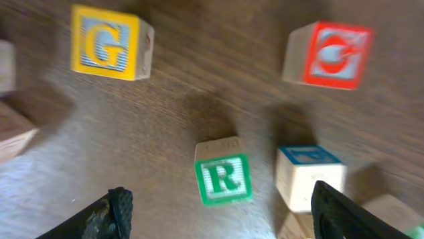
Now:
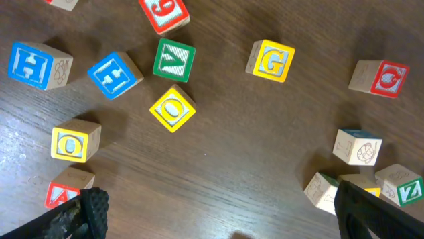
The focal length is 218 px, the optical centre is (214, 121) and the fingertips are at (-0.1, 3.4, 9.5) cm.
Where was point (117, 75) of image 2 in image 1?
out of view
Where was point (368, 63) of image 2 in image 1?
[301, 33]
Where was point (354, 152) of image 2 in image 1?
[295, 190]
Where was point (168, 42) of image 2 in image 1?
out of view
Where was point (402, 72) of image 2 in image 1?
[359, 41]
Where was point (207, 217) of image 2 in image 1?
out of view
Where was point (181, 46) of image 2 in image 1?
out of view
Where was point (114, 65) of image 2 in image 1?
out of view
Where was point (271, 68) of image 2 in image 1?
[105, 56]
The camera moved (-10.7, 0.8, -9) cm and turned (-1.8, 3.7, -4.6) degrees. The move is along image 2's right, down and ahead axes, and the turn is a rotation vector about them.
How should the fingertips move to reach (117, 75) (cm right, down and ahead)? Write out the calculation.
In image 1: out of view, so can't triangulate
Estimated depth ~ 18.1 cm
Right of the camera = (x - centre x) * depth / focal length = (117 - 214) * 18.1 / 218 = -8.1 cm
Down from the camera = (y - centre y) * depth / focal length = (75 - 121) * 18.1 / 218 = -3.8 cm
From the fingertips = (right, down, depth) - fingertips = (-8.1, -3.8, 18.1) - (-0.1, 3.4, 9.5) = (-8.0, -7.2, 8.6) cm
If I closed now, would that point be between the fingertips? no
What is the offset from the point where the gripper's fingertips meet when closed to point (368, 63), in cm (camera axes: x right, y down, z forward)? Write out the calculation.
In image 1: (301, 33)
Lens distortion: small
With the camera's turn undone = (301, 33) rotated by (1.8, -3.7, 4.6) degrees = (293, 34)
Disparity in x = 293 - 368 = -75 px
Pixels from centre = 293 - 214 = 79 px
Depth = (focal length * move right - pixels from centre * move ahead) / disparity = (218 * (-10.7) - 79 * (-9)) / (-75) = (-2332.6 - (-711)) / (-75) = -1621.6 / (-75) = 21.6 cm
Right of the camera ~ 15.5 cm
Down from the camera ~ -5.8 cm
From the fingertips = (right, down, depth) - fingertips = (15.5, -5.8, 21.6) - (-0.1, 3.4, 9.5) = (15.6, -9.2, 12.1) cm
If I closed now, would that point be between the fingertips? no
